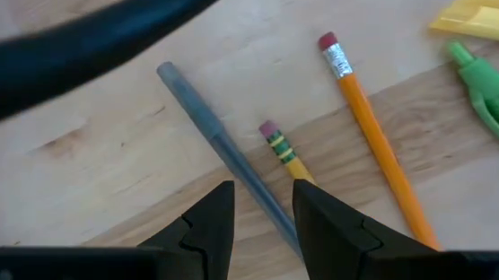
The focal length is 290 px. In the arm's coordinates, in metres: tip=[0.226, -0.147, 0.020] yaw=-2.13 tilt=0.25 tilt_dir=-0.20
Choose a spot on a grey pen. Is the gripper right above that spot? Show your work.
Grey pen: pixel (220, 146)
Going straight down, the gripper lands at: (266, 175)
Gap right in the image ≈ -0.022 m
Gap up in the image ≈ 0.015 m
Image right, in the arm's axes = (cos(yaw), sin(yaw)) = (cos(-2.13), sin(-2.13)) = (-0.531, -0.848)
Image up, in the arm's axes = (-sin(yaw), cos(yaw)) = (0.848, -0.531)
Move = gap right × image right + gap up × image up = -0.022 × (-0.531, -0.848) + 0.015 × (0.848, -0.531) = (0.024, 0.011) m
Target = tip + move = (0.226, -0.147) + (0.024, 0.011) = (0.250, -0.136) m
Distance to move = √(0.024² + 0.011²) = 0.026 m
Lined up (within 0.02 m)? 0.026 ≥ 0.02, so no
